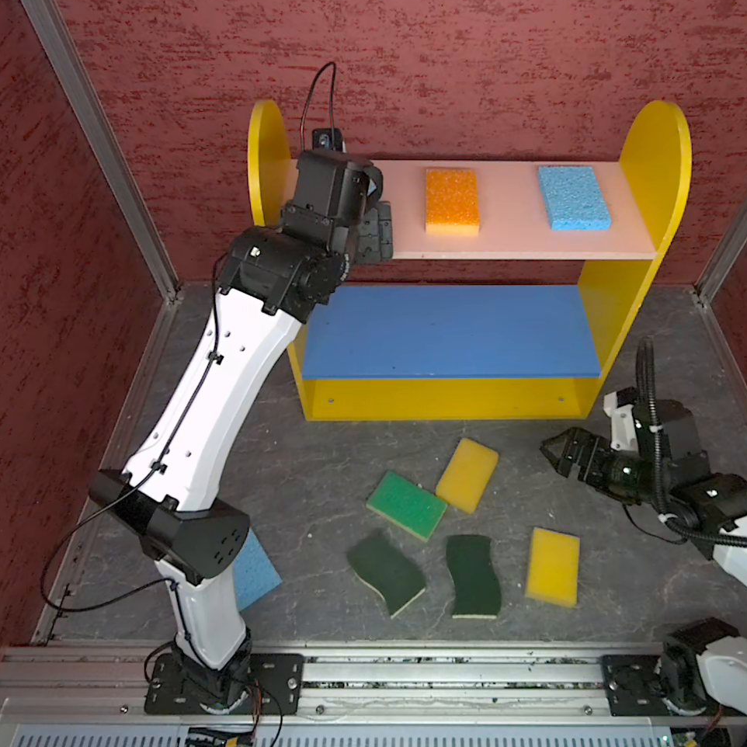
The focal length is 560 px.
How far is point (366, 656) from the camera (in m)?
0.794
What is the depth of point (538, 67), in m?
0.889
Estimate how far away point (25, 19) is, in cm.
81.9
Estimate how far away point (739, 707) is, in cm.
60.3
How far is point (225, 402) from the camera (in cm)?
45.8
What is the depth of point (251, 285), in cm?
47.3
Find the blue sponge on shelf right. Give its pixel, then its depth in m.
(575, 201), 0.752 m
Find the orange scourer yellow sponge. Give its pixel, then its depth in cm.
(451, 196), 74.9 cm
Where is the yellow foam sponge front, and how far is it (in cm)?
(552, 576), 83.9 cm
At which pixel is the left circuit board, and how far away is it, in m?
(199, 741), 0.745 m
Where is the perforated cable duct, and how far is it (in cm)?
(297, 746), 72.2 cm
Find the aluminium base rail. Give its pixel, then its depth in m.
(352, 699), 0.753 m
